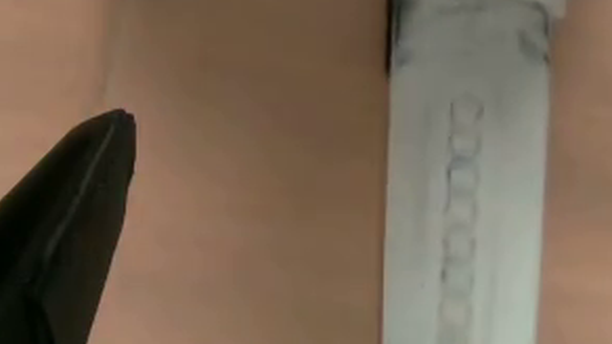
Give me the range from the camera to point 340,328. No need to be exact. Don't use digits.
Nineteen centimetres.
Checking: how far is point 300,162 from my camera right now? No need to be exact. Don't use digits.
Nineteen centimetres.
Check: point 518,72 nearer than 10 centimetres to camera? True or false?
False.
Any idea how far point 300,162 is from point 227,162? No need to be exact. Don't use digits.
Two centimetres.
